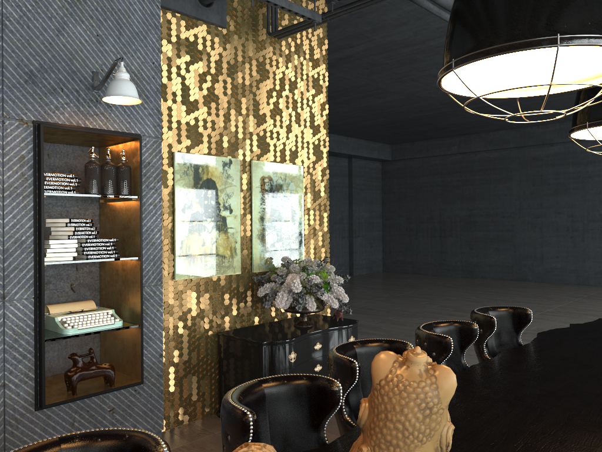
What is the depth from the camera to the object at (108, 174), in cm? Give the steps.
Edges: (108, 147), (109, 195)
Real size across the view ≈ 34.2 cm
Size in the image = √((109 - 108)² + (195 - 147)²) = 48 px
Focal length ≈ 520 px
Depth = focal length × real size / size in the image = 520 × 34.2 / 48 = 370.5 cm
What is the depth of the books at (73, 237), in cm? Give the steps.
Edges: (49, 237), (97, 237)
Real size across the view ≈ 33.8 cm
Size in the image = 97 - 49 = 48 px
Depth = focal length × real size / size in the image = 520 × 33.8 / 48 = 366.2 cm
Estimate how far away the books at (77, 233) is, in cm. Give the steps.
Edges: (50, 233), (99, 232)
Real size across the view ≈ 33.4 cm
Size in the image = √((99 - 50)² + (233 - 232)²) = 49 px
Depth = focal length × real size / size in the image = 520 × 33.4 / 49 = 354.4 cm
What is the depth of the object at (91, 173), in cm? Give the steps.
Edges: (93, 146), (92, 194)
Real size across the view ≈ 33.9 cm
Size in the image = √((93 - 92)² + (194 - 146)²) = 48 px
Depth = focal length × real size / size in the image = 520 × 33.9 / 48 = 367.2 cm
